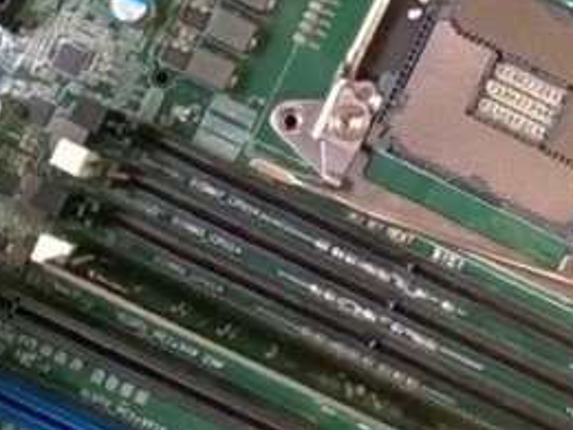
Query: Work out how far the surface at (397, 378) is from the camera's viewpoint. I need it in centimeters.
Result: 20.9 centimeters
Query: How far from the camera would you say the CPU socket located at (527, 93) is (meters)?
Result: 0.208 meters
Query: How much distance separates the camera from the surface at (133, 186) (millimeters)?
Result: 206 millimeters
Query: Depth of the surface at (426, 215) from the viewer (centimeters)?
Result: 20.9 centimeters
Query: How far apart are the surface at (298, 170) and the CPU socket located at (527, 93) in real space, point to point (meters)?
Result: 0.059 meters
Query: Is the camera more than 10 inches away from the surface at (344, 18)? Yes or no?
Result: no
